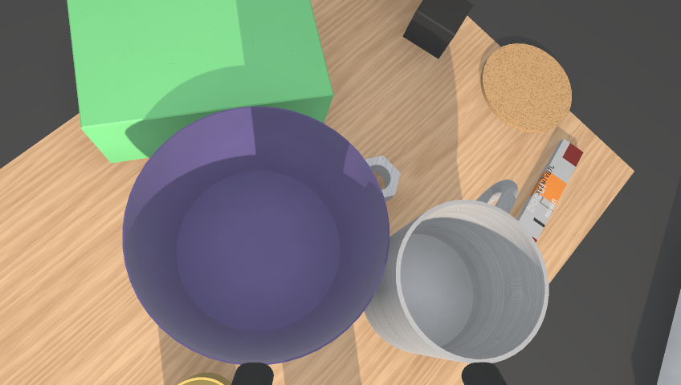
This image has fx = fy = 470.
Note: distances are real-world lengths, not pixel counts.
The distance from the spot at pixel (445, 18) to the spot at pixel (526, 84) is 4 inches.
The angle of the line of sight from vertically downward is 19 degrees.
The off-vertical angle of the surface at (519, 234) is 1 degree.
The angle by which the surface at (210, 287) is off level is 0 degrees.
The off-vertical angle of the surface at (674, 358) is 0 degrees.
